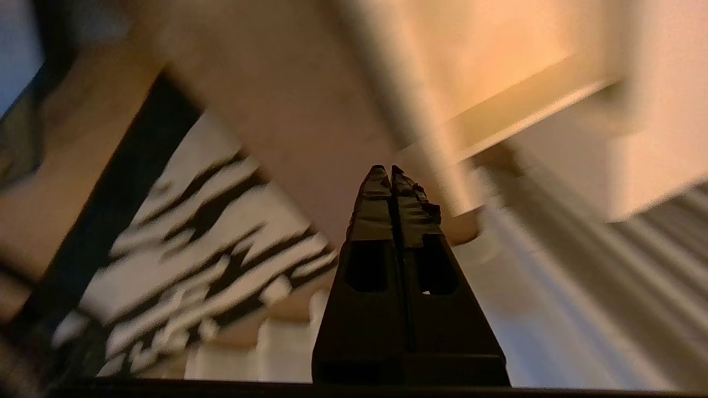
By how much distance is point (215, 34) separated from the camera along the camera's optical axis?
1.897 ft

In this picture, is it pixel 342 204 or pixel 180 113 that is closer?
pixel 180 113

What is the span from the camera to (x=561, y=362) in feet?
2.29

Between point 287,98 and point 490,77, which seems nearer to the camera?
point 490,77

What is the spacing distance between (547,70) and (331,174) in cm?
47.0

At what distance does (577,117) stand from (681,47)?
0.354ft

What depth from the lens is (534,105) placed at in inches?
15.08

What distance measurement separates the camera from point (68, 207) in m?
0.68

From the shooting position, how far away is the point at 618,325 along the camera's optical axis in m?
0.57

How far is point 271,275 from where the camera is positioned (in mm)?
905

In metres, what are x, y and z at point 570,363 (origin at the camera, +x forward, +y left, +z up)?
(0.675, -0.412, -0.312)

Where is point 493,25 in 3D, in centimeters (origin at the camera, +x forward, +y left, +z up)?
(37.4, -14.6, 18.5)

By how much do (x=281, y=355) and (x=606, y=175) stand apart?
2.791 ft

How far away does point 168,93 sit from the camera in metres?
0.61

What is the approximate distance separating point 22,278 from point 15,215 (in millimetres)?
166

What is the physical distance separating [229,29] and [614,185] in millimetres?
586

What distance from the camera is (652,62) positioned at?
0.28 meters

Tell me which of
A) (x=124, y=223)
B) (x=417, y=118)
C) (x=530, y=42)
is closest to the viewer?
(x=417, y=118)

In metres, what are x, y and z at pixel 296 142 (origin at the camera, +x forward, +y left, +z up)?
(0.721, 0.120, 0.117)

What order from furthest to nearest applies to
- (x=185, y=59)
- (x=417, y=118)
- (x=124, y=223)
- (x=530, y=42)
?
(x=124, y=223), (x=185, y=59), (x=530, y=42), (x=417, y=118)

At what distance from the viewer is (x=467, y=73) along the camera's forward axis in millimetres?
401

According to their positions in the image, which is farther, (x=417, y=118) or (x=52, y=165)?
(x=52, y=165)

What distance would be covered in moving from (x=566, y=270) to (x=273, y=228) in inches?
23.59
